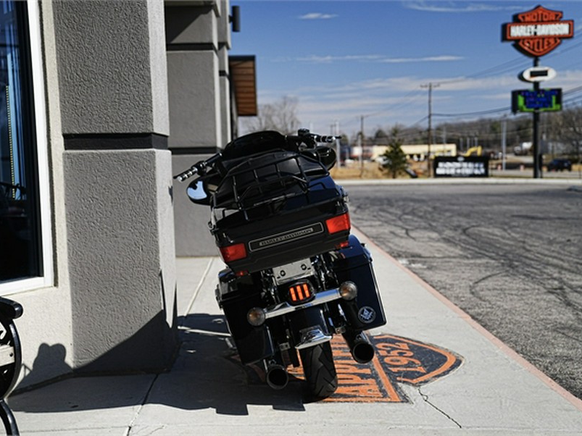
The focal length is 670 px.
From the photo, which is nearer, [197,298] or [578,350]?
[578,350]

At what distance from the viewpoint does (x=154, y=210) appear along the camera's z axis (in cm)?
499

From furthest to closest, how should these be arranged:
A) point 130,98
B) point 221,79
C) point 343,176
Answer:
1. point 343,176
2. point 221,79
3. point 130,98

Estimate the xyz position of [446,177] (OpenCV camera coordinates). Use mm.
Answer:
(11198, -2944, 48173)

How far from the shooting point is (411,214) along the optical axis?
1961cm

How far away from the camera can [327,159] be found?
4995 millimetres

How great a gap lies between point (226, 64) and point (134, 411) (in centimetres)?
977

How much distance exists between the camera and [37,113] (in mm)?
4722

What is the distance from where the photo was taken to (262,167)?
4.16 metres

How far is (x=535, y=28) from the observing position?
46.3 m

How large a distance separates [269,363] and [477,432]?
1.32 metres

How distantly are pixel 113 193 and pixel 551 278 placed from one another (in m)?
6.81

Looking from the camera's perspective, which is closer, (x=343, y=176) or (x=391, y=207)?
(x=391, y=207)

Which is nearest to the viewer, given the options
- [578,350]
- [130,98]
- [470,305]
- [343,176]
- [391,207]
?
[130,98]

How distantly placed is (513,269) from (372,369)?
5.81 meters

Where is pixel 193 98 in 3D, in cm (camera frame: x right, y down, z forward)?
(-155, -188, 1050)

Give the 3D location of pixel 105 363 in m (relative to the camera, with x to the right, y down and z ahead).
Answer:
(-1.41, 1.11, 5.03)

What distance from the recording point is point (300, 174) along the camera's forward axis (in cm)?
416

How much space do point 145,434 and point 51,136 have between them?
2.23m

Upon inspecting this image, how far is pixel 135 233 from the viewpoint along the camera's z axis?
4.98m

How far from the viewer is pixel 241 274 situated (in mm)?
4116

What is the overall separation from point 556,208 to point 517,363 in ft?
57.4

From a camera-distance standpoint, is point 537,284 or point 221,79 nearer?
point 537,284
